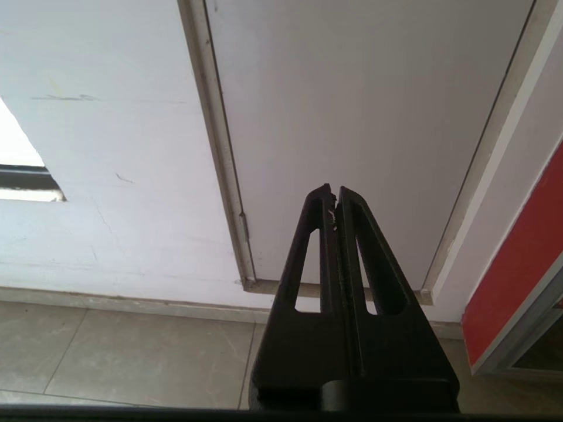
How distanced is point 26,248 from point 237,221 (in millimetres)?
668

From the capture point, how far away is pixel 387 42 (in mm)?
616

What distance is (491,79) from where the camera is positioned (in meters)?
0.633

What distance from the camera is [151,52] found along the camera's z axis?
66.1 cm

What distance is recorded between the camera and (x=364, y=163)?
0.796 m

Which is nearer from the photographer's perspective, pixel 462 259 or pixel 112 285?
pixel 462 259

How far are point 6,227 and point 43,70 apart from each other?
1.925 ft

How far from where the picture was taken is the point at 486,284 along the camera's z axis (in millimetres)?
925

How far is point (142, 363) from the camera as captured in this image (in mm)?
1209

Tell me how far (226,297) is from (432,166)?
2.429 feet

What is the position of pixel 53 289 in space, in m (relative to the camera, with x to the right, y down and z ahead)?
(-0.768, 0.267, 1.317)

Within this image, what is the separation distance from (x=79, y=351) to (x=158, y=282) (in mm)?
364

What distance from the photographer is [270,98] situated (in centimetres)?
72.2

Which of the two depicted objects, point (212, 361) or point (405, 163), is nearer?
point (405, 163)

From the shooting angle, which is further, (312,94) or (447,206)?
(447,206)

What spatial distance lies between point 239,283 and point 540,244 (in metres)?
0.773

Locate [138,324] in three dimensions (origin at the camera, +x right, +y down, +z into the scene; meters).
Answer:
(-0.477, 0.384, 1.301)

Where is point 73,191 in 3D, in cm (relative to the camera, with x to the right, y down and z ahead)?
(-49.9, -4.7, 94.3)

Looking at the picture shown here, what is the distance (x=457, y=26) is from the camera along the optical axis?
22.96 inches

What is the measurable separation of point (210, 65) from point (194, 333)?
0.890 m

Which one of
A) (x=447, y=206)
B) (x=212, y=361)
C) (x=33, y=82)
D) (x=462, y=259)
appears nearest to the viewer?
(x=33, y=82)

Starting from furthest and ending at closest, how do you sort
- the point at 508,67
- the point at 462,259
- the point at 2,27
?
the point at 462,259
the point at 2,27
the point at 508,67

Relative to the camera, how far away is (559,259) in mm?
634
